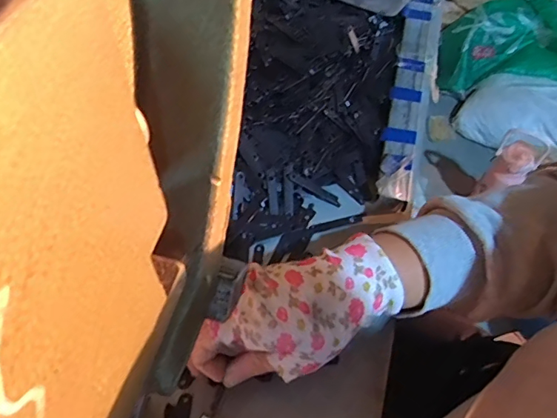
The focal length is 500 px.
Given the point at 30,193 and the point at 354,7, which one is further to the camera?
the point at 354,7

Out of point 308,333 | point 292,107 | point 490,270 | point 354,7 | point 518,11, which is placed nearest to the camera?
point 308,333

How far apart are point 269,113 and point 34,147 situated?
421 millimetres

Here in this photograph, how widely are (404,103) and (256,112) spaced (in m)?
0.149

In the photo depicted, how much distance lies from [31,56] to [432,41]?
0.571 meters

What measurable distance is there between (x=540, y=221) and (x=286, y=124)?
236 millimetres

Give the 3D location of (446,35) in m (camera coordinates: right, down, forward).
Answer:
(0.542, -0.558, 1.616)

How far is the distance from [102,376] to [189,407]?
269 mm

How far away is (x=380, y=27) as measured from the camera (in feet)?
1.860

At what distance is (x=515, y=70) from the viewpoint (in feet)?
5.287

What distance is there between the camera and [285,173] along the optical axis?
1.502 feet

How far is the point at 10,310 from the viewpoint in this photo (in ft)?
0.243

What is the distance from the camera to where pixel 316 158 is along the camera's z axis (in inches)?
18.60

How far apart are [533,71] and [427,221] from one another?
1.497 m

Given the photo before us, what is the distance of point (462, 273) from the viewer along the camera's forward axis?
1.141 ft

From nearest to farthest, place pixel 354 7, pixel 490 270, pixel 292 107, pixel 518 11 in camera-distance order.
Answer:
pixel 490 270 → pixel 292 107 → pixel 354 7 → pixel 518 11

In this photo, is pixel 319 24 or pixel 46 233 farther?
pixel 319 24

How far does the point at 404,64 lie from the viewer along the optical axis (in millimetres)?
534

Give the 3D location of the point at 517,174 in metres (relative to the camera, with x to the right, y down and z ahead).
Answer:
(0.599, -0.086, 1.256)

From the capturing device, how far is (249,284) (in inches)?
13.08

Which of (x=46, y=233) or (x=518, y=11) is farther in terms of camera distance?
(x=518, y=11)

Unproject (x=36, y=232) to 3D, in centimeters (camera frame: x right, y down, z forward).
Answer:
(-3.6, 0.3, 7.5)

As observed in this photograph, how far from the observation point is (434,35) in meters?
0.570
